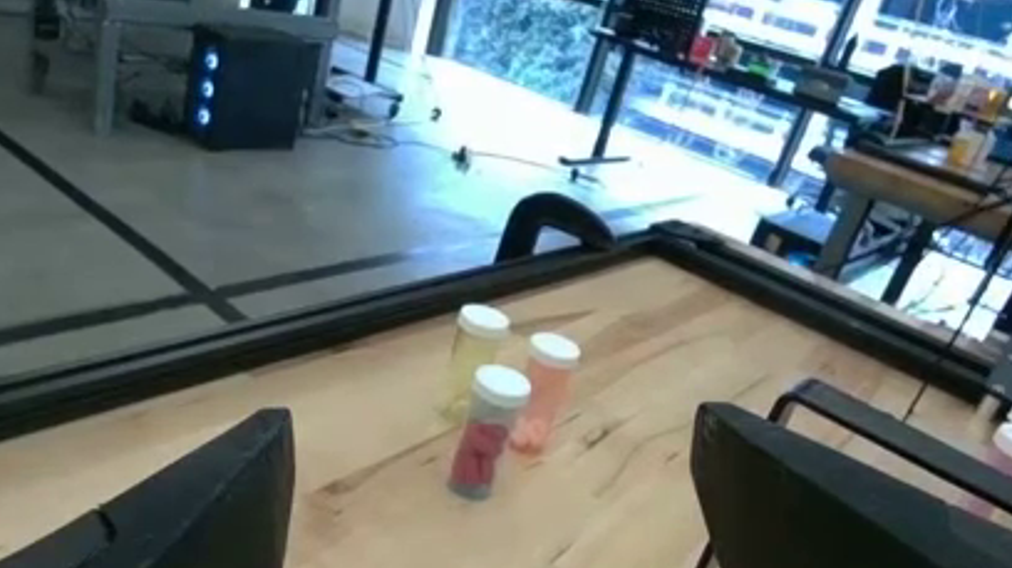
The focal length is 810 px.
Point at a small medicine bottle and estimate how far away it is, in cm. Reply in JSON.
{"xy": [551, 348], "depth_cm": 42.5}
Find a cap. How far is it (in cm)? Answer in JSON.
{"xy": [502, 385], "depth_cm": 36.7}
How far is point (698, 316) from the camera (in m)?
0.67
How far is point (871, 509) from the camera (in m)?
0.07
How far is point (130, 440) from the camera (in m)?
0.37
